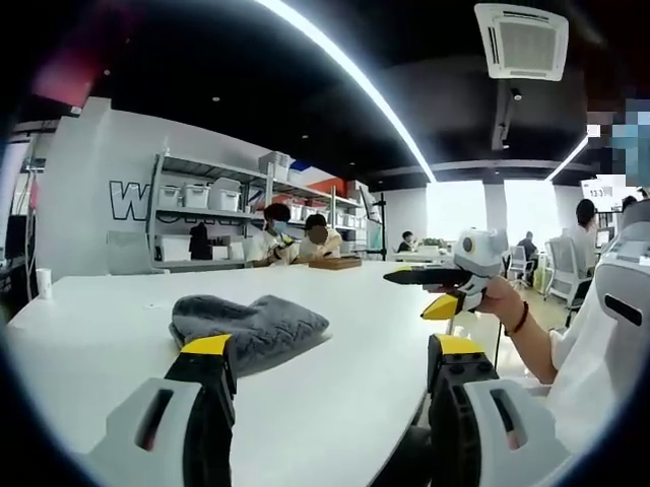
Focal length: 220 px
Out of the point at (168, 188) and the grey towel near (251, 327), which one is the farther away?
The point at (168, 188)
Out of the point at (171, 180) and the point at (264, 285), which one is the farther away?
The point at (171, 180)
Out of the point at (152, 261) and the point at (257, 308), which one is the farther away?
The point at (152, 261)
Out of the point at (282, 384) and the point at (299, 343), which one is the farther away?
The point at (299, 343)
